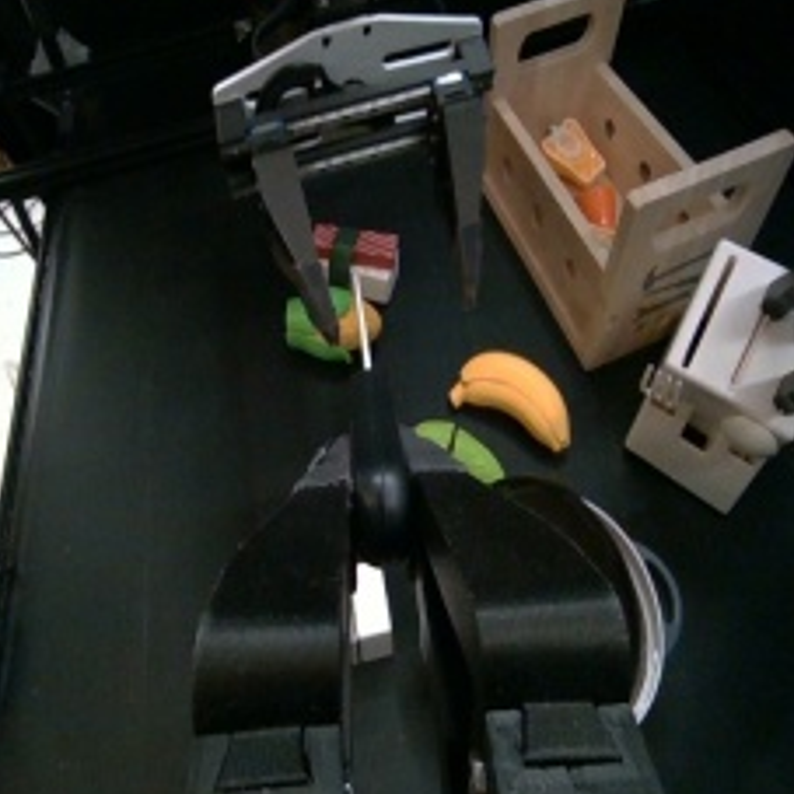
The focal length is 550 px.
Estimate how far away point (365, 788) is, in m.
0.35
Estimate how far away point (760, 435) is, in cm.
33.9
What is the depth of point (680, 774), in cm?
33.9
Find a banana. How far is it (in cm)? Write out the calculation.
Pixel: (512, 383)
Edge pixels: (463, 371), (568, 417)
Size in pixels = sqrt((568 - 463)**2 + (417 - 371)**2) = 115 px
Actual size ~ 8.8 cm
Distance from the camera = focal length * actual size / size in pixels = 550 * 8.8 / 115 = 42.1 cm
